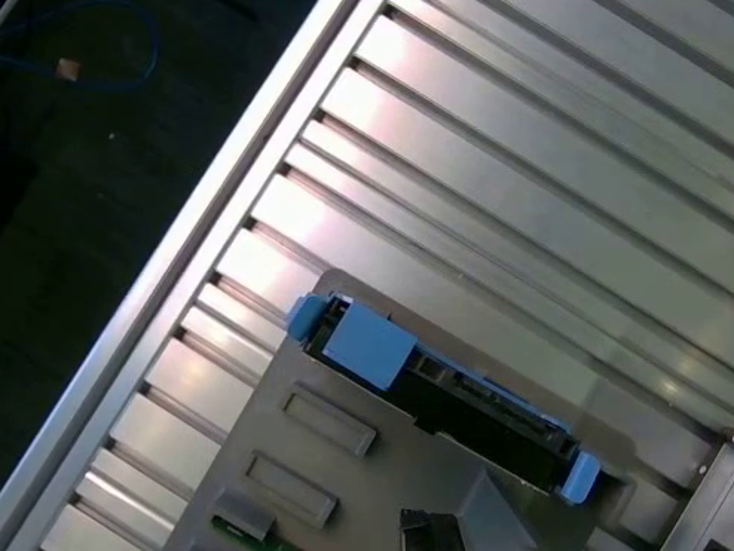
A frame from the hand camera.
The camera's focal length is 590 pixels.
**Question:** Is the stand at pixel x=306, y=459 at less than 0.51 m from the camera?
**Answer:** yes

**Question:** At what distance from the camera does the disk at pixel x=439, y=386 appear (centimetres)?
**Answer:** 20.2

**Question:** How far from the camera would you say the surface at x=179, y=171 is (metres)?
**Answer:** 1.230

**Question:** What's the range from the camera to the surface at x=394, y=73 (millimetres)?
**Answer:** 371

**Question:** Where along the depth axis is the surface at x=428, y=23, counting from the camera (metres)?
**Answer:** 0.373

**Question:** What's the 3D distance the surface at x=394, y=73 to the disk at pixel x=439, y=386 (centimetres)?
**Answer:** 23.6

